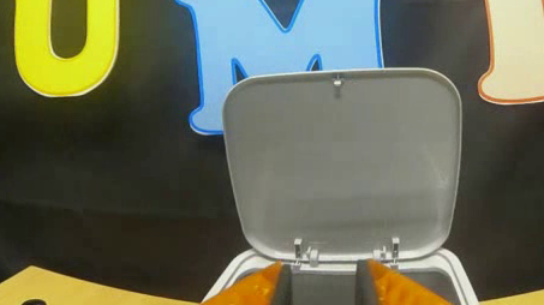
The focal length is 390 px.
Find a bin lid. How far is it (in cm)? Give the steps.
Location: (340, 133)
Endpoints: (229, 168), (459, 162)
Size in pixels = sqrt((459 - 229)^2 + (168 - 162)^2) = 230 px
Real size: about 18.8 cm
Depth = focal length * real size / size in pixels = 390 * 18.8 / 230 = 31.9 cm
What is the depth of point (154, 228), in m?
0.611
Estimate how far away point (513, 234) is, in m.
0.579
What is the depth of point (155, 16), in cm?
57.0
